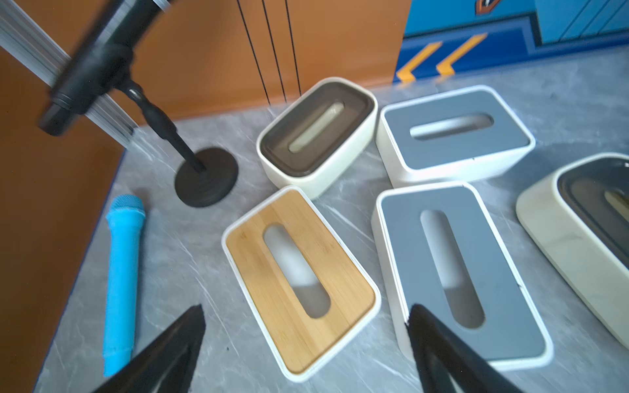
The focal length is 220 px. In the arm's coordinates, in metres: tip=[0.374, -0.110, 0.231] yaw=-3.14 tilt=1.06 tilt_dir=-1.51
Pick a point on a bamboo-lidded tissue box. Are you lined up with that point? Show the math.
Bamboo-lidded tissue box: pixel (311, 291)
Spot straight below the gripper: (322, 336)
Offset right in the image ≈ -0.012 m
Offset up in the image ≈ 0.042 m
Image right, in the arm's axes = (cos(yaw), sin(yaw)) = (cos(-3.14), sin(-3.14)) = (-1.000, -0.002)
Image up, in the arm's axes = (-sin(yaw), cos(yaw)) = (0.002, -1.000)
Move = offset right × image right + offset up × image up = -0.012 × (-1.000, -0.002) + 0.042 × (0.002, -1.000) = (0.012, -0.042) m
Goal = tip + move = (0.374, -0.110) + (0.012, -0.042) = (0.386, -0.152) m
Distance to move = √(0.012² + (-0.042)²) = 0.044 m
Lined up (within 0.02 m)? 0.044 ≥ 0.02, so no
